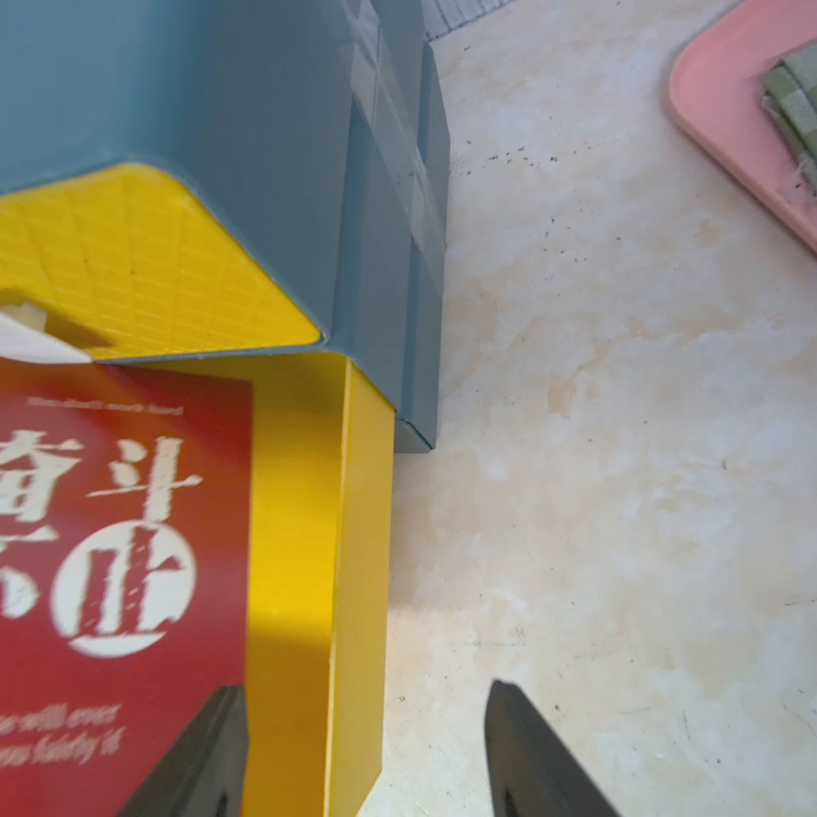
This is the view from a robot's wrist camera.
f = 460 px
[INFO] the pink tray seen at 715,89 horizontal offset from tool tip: 0.198 m right
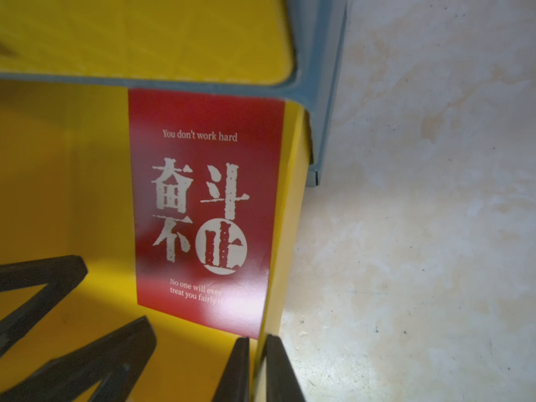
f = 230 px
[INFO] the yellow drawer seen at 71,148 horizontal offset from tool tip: 0.142 m left
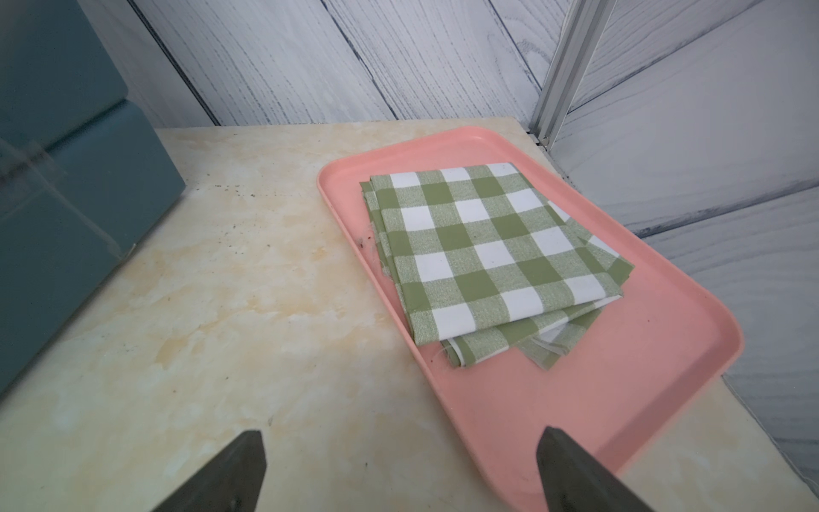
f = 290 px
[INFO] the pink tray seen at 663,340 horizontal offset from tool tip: 0.170 m right
